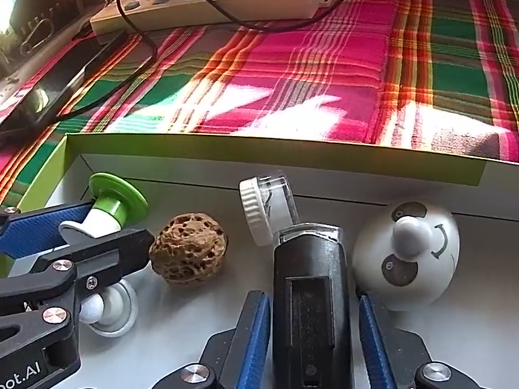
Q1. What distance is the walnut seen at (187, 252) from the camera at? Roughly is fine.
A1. Looks like 0.13 metres.

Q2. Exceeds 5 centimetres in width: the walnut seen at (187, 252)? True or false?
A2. False

